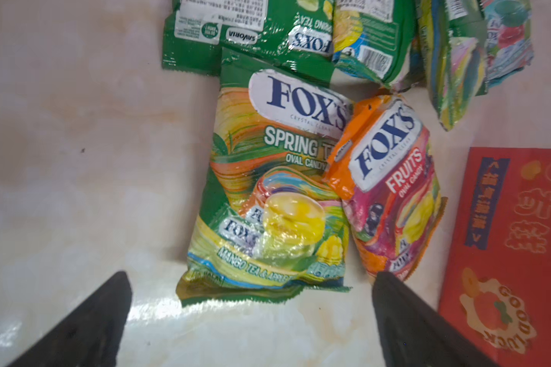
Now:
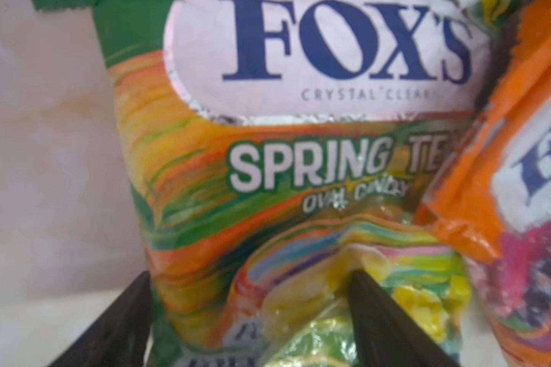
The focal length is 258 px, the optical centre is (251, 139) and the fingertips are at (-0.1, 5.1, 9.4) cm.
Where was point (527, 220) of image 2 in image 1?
[364, 187]
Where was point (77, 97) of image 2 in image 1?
[170, 111]
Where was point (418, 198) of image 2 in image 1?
[324, 170]
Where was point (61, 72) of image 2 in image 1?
[165, 98]
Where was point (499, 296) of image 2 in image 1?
[357, 221]
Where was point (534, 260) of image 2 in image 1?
[368, 205]
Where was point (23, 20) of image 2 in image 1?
[154, 71]
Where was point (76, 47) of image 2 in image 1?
[175, 88]
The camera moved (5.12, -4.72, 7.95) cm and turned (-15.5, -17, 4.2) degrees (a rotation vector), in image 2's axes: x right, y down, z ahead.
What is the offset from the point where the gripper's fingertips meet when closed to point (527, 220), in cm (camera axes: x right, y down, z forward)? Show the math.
Match in image 1: (364, 187)
Lens distortion: small
With the camera's turn undone = (364, 187) rotated by (15.5, 17, -4.2) degrees = (472, 105)
Parallax in y = 105 - 220 = -115 px
Pixels from centre = 105 - 139 = -34 px
Depth = (focal length * move down - pixels from centre * move ahead) / parallax = (258 * (-4.72) - (-34) * 7.95) / (-115) = (-1217.76 - (-270.3)) / (-115) = -947.46 / (-115) = 8.2 cm
Right of the camera ≈ 8.8 cm
Down from the camera ≈ 2.4 cm
From the fingertips = (right, down, depth) - fingertips = (8.8, 2.4, 8.2) - (-0.1, 5.1, 9.4) = (8.9, -2.7, -1.2) cm
Would the fingertips close on that exact spot? no
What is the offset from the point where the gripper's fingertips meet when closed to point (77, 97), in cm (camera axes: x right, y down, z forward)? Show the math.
Match in image 1: (170, 111)
Lens distortion: small
With the camera's turn undone = (170, 111) rotated by (15.5, 17, -4.2) degrees = (242, 43)
Parallax in x = 242 - 77 = 165 px
Pixels from centre = 242 - 251 = -9 px
Depth = (focal length * move right - pixels from centre * move ahead) / parallax = (258 * 5.12 - (-9) * 7.95) / 165 = (1320.96 - (-71.55)) / 165 = 1392.51 / 165 = 8.4 cm
Right of the camera = (x - centre x) * depth / focal length = (77 - 251) * 8.4 / 258 = -5.7 cm
Down from the camera = (y - centre y) * depth / focal length = (97 - 139) * 8.4 / 258 = -1.4 cm
From the fingertips = (right, down, depth) - fingertips = (-5.7, -1.4, 8.4) - (-0.1, 5.1, 9.4) = (-5.6, -6.5, -1.0) cm
Would the fingertips close on that exact spot? no
